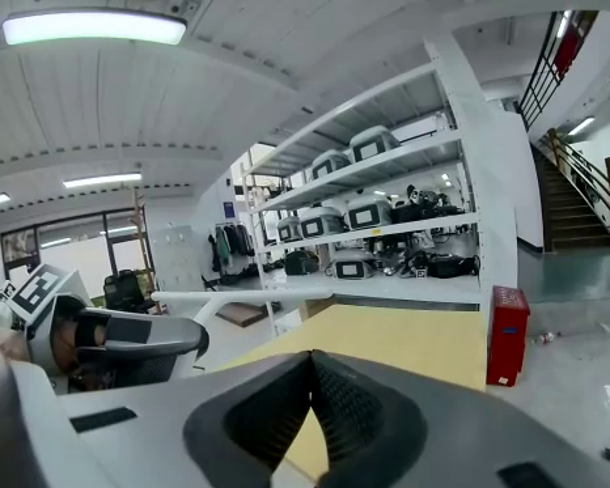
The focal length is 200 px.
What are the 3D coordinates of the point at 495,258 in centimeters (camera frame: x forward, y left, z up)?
(97.7, -124.3, -7.3)

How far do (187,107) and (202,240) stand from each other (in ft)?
10.75

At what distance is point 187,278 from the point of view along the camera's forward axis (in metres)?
4.14

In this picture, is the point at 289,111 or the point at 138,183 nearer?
the point at 289,111

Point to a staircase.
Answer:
[570, 198]

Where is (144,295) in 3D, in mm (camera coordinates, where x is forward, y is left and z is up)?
(3500, 3420, -1024)

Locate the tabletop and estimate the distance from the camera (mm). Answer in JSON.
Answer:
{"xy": [399, 332], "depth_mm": 496}

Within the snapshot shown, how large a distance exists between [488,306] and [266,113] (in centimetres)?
300.4

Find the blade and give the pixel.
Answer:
[245, 293]

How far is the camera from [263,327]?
240.4 centimetres

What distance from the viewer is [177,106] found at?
1.87 metres

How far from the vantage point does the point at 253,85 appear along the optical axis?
1923mm

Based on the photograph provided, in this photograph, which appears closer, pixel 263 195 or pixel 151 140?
pixel 263 195

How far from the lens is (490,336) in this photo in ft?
2.52

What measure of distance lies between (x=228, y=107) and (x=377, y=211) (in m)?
2.29

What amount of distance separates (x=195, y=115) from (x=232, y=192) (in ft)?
10.67

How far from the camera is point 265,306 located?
293.2 cm

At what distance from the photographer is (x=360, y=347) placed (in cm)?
47.8

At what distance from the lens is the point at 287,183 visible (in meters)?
2.48

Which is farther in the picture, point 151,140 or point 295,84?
point 151,140
